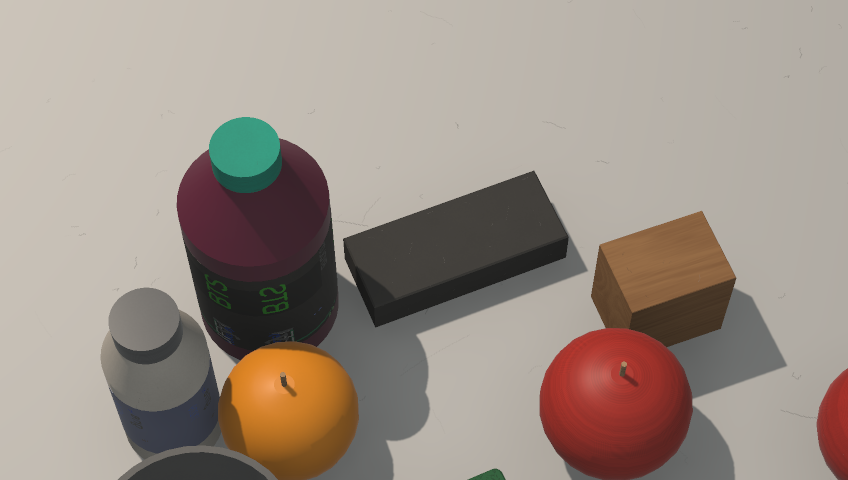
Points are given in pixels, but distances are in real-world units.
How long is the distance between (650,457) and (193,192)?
23.2cm

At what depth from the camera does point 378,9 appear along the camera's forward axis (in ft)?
3.235

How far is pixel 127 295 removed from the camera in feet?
2.565

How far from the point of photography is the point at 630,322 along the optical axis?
84.6 cm

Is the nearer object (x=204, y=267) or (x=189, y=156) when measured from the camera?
(x=204, y=267)

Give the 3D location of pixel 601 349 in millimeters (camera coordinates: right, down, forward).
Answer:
(79, 49, 819)

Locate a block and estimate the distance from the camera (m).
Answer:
(664, 281), 0.845 m

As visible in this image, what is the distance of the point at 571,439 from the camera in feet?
2.674

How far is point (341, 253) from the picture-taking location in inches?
35.95

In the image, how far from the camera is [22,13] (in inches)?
38.79

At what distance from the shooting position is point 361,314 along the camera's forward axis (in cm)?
89.7

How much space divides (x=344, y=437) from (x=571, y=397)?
4.06 inches

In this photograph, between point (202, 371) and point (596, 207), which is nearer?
point (202, 371)

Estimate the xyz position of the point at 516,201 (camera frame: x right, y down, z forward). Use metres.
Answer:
(0.045, -0.019, 0.902)

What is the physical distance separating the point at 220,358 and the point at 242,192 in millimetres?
133

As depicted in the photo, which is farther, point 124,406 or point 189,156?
point 189,156

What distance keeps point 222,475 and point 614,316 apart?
207 mm

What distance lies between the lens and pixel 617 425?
2.640 feet
